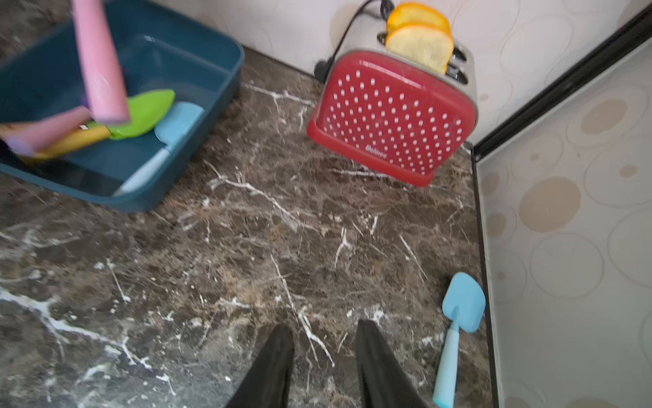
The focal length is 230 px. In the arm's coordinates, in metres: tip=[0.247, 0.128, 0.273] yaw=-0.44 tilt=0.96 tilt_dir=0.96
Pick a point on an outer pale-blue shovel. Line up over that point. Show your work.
Outer pale-blue shovel: at (465, 302)
Where the gripper would land: (280, 330)
Gap right in the picture ≈ 0.310 m
Gap up in the picture ≈ 0.043 m
Picture right, in the arm's axes = (cos(yaw), sin(yaw)) = (cos(-0.44), sin(-0.44)) = (0.905, -0.426)
Picture up, in the arm's axes = (-sin(yaw), cos(yaw)) = (0.426, 0.905)
Move = gap right × picture right + gap up × picture up = 0.310 × (0.905, -0.426) + 0.043 × (0.426, 0.905) = (0.299, -0.093) m
Target = tip + move = (0.247, 0.128) + (0.299, -0.093) = (0.546, 0.035) m
Length of the move = √(0.299² + (-0.093)²) = 0.313 m
Already lined up (within 0.02 m)? 0.313 ≥ 0.02, so no
